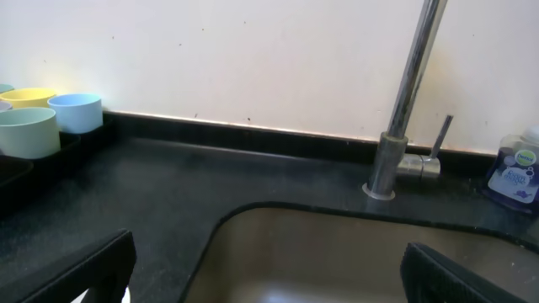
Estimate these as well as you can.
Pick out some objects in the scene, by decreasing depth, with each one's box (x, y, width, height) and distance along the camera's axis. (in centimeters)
1. yellow cup: [0, 88, 56, 21], 47.7 cm
2. light blue cup: [47, 93, 56, 41], 44.9 cm
3. soap bottle: [483, 125, 56, 89], 39.1 cm
4. sink basin: [184, 208, 355, 95], 38.8 cm
5. white object: [522, 125, 17, 20], 38.7 cm
6. silver faucet: [363, 0, 90, 200], 37.9 cm
7. light green cup: [0, 108, 61, 51], 36.5 cm
8. black tray: [0, 117, 116, 100], 33.4 cm

